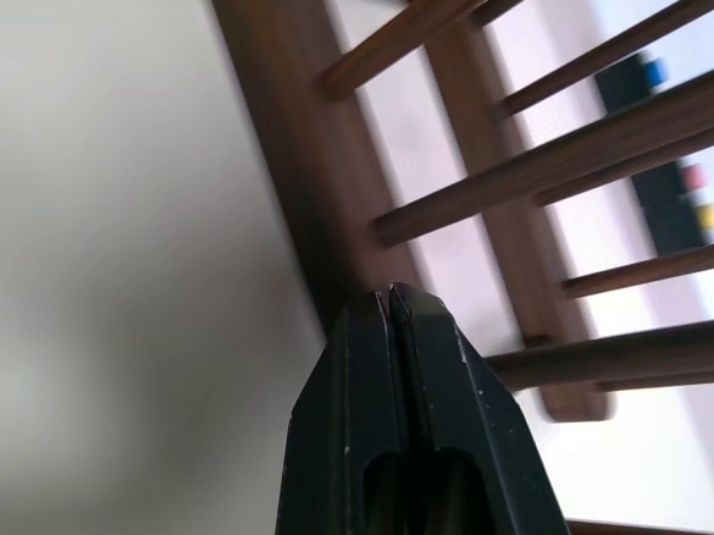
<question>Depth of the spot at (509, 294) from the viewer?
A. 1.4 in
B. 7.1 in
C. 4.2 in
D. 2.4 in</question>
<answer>B</answer>
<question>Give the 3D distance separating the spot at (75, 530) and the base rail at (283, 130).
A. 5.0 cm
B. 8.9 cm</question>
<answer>B</answer>
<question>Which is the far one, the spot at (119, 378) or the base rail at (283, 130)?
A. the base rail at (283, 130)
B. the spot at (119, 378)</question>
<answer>A</answer>
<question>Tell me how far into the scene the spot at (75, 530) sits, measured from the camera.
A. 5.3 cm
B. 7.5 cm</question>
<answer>B</answer>
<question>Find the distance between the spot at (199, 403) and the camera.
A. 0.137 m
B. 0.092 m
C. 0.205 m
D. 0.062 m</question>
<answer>B</answer>
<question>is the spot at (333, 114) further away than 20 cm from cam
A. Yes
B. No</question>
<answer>B</answer>
